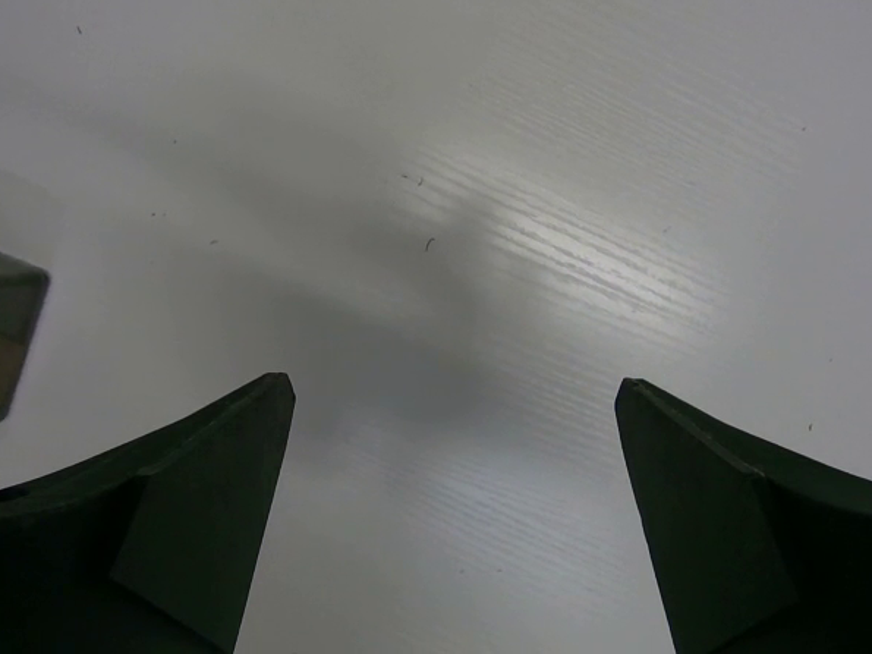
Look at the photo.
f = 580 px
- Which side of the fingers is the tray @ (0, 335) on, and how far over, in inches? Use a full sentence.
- The left/right gap between the gripper fingers and the tray @ (0, 335) measures 7.3 inches to the left.
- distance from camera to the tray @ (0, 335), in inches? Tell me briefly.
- The tray @ (0, 335) sits 9.2 inches from the camera.
